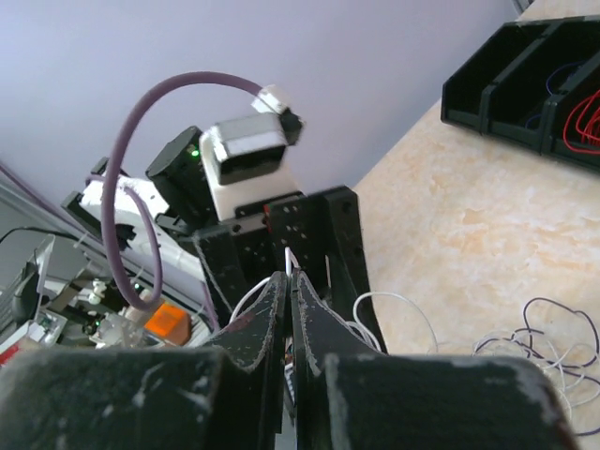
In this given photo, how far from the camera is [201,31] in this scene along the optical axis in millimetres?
684

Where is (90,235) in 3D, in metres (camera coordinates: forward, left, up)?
(0.774, 0.445, -0.016)

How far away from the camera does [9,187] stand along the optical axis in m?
0.699

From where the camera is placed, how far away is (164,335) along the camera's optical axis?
1.017 meters

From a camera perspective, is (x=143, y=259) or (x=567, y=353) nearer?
(x=567, y=353)

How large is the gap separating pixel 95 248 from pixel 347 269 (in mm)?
718

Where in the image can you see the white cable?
(288, 259)

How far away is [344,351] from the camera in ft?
0.248

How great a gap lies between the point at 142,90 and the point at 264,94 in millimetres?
589

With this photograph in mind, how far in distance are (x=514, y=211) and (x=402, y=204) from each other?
207mm

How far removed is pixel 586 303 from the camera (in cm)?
35.6

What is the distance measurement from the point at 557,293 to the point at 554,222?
9.6 cm

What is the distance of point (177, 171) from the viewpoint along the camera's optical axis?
27.1cm

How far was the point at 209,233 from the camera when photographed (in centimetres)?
21.5

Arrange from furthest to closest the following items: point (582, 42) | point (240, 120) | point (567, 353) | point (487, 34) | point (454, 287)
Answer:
point (487, 34) > point (582, 42) > point (454, 287) > point (567, 353) > point (240, 120)

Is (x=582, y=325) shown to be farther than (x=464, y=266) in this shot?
No

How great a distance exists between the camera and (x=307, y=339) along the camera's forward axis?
3.21 inches

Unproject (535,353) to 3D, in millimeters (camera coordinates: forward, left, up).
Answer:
(362, -235, -125)
